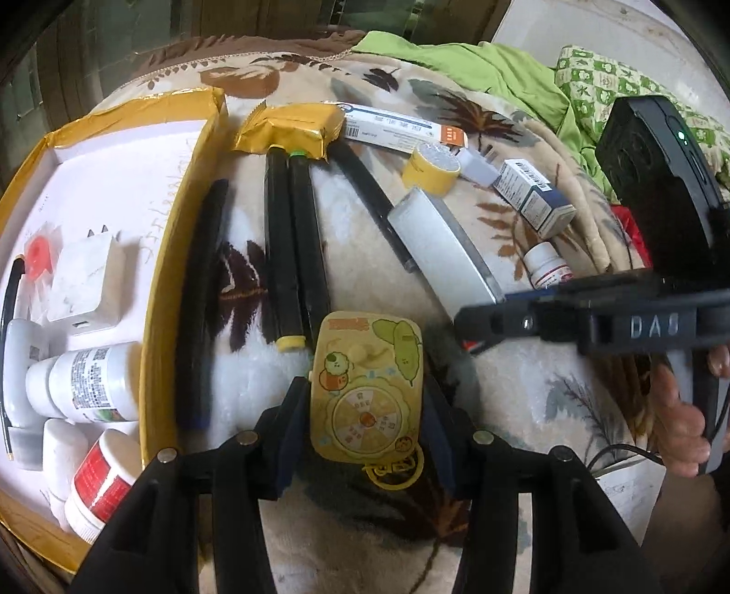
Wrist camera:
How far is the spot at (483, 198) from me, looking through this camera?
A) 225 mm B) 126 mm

A) 225 mm

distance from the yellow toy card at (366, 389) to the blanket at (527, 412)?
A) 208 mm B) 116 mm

B) 116 mm

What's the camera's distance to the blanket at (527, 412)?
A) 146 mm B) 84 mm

A) 146 mm

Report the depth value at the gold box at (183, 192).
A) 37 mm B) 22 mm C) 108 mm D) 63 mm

C) 108 mm

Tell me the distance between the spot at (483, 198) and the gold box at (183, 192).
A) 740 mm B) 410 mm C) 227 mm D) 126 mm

C) 227 mm

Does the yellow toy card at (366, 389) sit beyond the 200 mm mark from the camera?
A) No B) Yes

A) No

